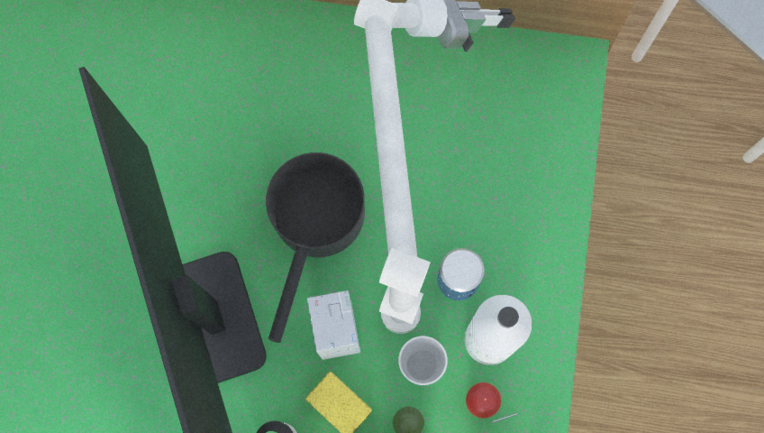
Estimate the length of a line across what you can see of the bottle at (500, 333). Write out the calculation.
Physical size ≈ 8.3 cm
Edge pixels: (477, 310), (516, 349)
Size in pixels = sqrt((516 - 477)^2 + (349 - 310)^2) = 55 px
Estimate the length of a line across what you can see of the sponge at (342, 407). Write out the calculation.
Physical size ≈ 9.9 cm
Edge pixels: (317, 384), (360, 424)
Size in pixels = sqrt((360 - 317)^2 + (424 - 384)^2) = 59 px
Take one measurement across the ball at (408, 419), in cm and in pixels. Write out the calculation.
Physical size ≈ 5.1 cm
Edge pixels: (393, 419), (423, 419)
Size in pixels = 423 - 393 = 30 px
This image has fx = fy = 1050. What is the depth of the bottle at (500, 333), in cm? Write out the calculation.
Depth = focal length * physical size / size in pixels = 1050 * 8.3 / 55 = 158.5 cm
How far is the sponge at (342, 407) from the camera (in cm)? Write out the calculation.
Depth = focal length * physical size / size in pixels = 1050 * 9.9 / 59 = 176.2 cm
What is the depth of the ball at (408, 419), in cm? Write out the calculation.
Depth = focal length * physical size / size in pixels = 1050 * 5.1 / 30 = 178.5 cm
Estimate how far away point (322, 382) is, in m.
1.779
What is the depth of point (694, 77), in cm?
268.9
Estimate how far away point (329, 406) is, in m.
1.770
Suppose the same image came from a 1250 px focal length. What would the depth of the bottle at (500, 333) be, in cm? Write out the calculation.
Depth = focal length * physical size / size in pixels = 1250 * 8.3 / 55 = 188.6 cm
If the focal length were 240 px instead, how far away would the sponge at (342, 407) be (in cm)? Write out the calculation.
Depth = focal length * physical size / size in pixels = 240 * 9.9 / 59 = 40.3 cm
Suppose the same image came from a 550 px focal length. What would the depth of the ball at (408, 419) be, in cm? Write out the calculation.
Depth = focal length * physical size / size in pixels = 550 * 5.1 / 30 = 93.5 cm
